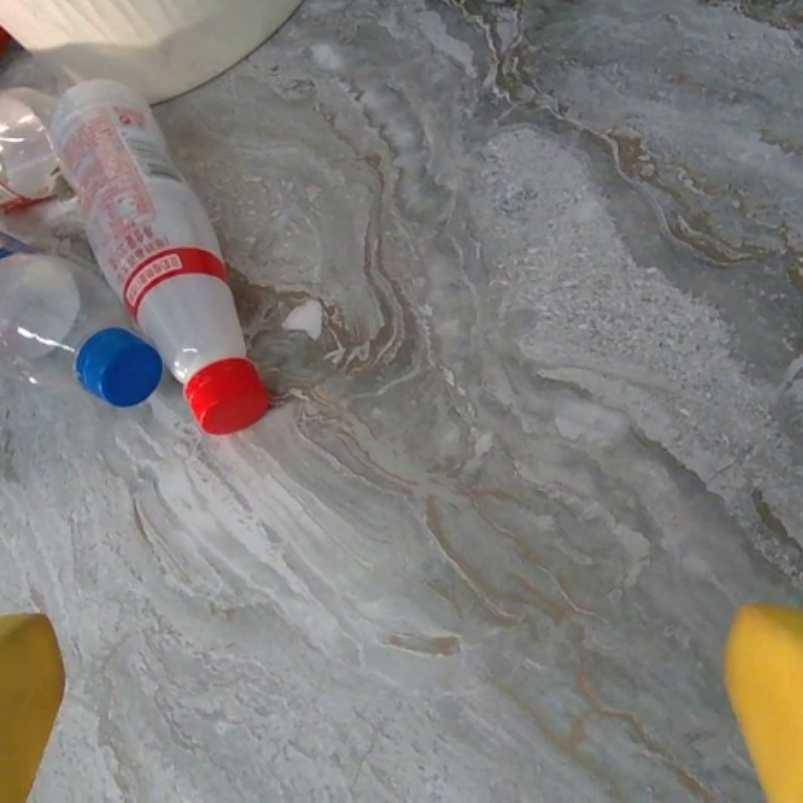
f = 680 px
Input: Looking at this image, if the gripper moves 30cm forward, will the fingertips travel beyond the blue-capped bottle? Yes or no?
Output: Yes
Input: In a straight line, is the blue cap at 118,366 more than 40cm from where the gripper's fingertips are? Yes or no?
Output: No
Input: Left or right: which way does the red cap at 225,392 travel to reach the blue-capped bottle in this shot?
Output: Left
